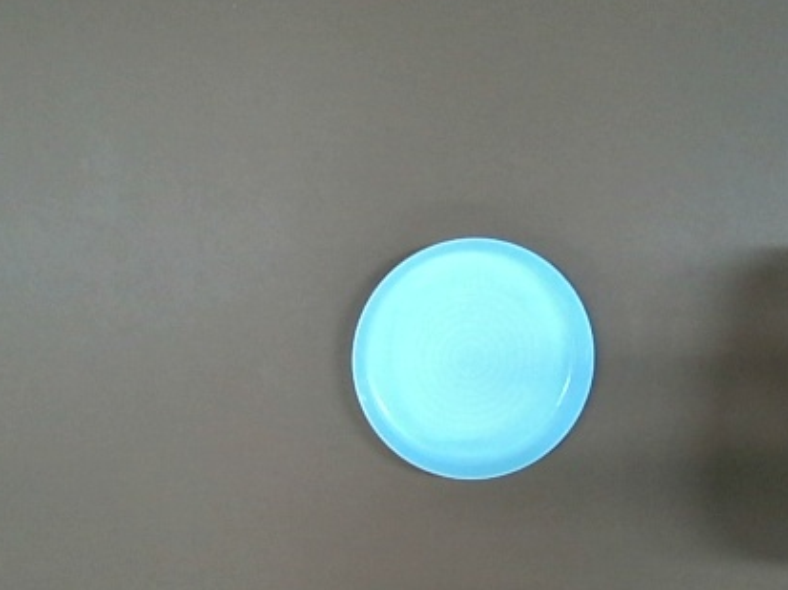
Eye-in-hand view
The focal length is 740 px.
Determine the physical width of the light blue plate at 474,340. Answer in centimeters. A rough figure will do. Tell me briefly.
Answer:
Roughly 19 cm.
